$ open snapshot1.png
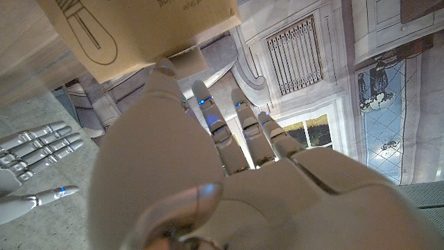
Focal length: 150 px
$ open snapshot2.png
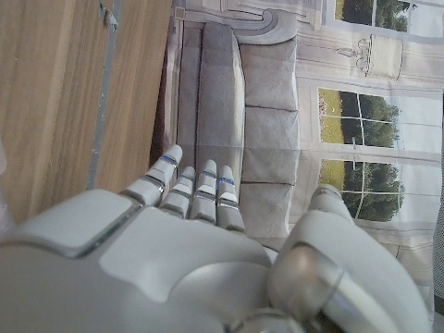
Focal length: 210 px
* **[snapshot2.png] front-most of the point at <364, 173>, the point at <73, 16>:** The point at <73, 16>.
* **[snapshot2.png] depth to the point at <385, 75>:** 59.5 cm.
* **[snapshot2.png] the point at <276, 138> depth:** 53.3 cm.
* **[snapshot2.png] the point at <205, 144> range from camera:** 53.5 cm.
